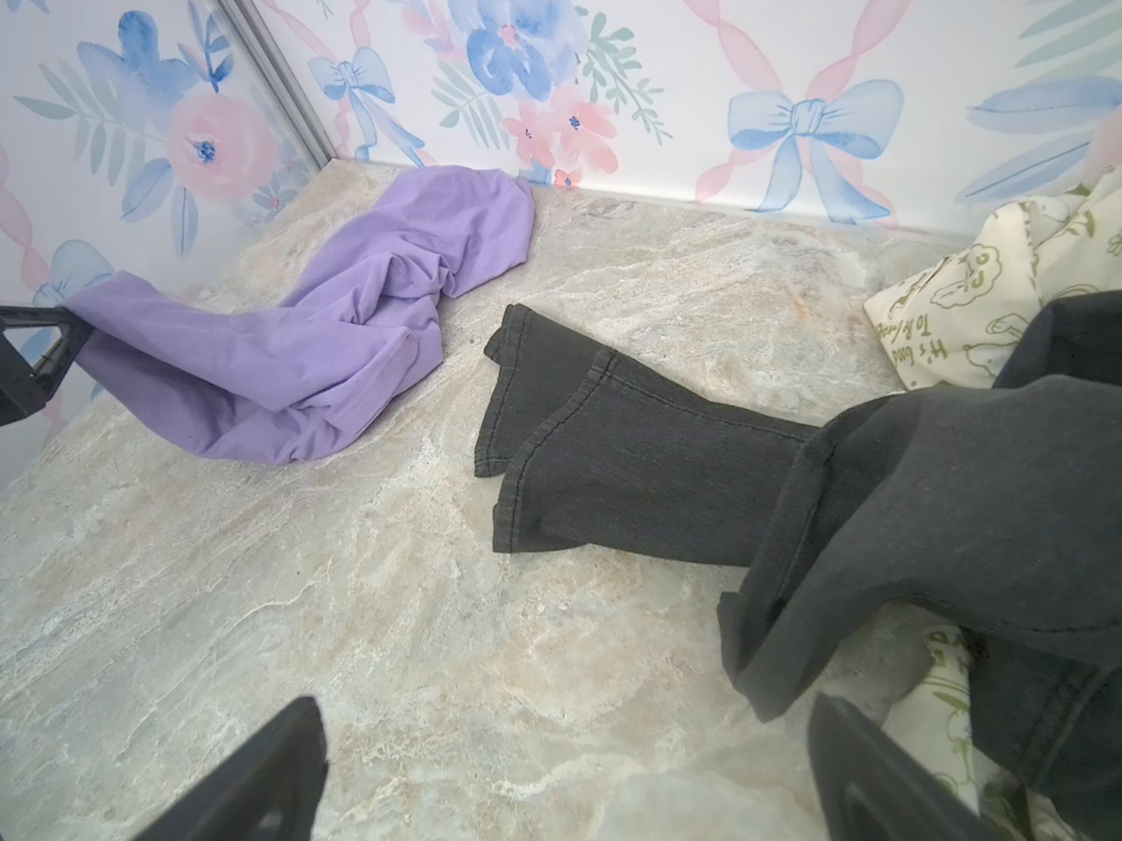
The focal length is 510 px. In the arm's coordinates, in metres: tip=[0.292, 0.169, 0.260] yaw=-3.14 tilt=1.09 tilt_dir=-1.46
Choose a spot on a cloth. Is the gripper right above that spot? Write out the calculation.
Cloth: pixel (265, 384)
Going straight down, the gripper lands at: (648, 782)
Offset right in the picture: about -0.288 m
Offset up in the picture: about 0.262 m
Picture right, in the arm's axes = (cos(yaw), sin(yaw)) = (cos(-3.14), sin(-3.14)) = (-1.000, -0.002)
Picture up, in the arm's axes = (-sin(yaw), cos(yaw)) = (0.002, -1.000)
Move = offset right * picture right + offset up * picture up = -0.288 * (-1.000, -0.002) + 0.262 * (0.002, -1.000) = (0.289, -0.261) m
New position = tip + move = (0.292, 0.169) + (0.289, -0.261) = (0.581, -0.092) m
Distance to move = sqrt(0.289^2 + (-0.261)^2) = 0.389 m
Lined up (within 0.02 m)? 0.389 >= 0.02, so no
